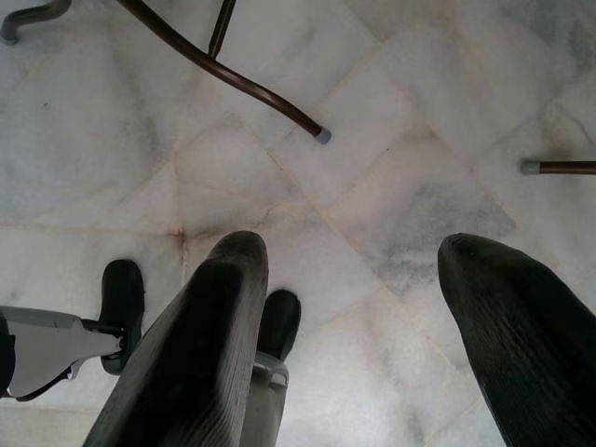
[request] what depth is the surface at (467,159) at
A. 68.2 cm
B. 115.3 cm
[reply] A. 68.2 cm
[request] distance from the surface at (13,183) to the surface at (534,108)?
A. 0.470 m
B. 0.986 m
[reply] B. 0.986 m
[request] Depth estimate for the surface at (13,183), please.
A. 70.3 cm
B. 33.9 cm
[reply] A. 70.3 cm
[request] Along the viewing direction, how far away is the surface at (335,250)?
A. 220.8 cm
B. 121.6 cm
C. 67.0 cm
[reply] C. 67.0 cm
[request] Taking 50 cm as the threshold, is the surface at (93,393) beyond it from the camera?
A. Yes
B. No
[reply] A. Yes
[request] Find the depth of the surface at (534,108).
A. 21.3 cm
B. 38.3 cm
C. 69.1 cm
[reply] C. 69.1 cm
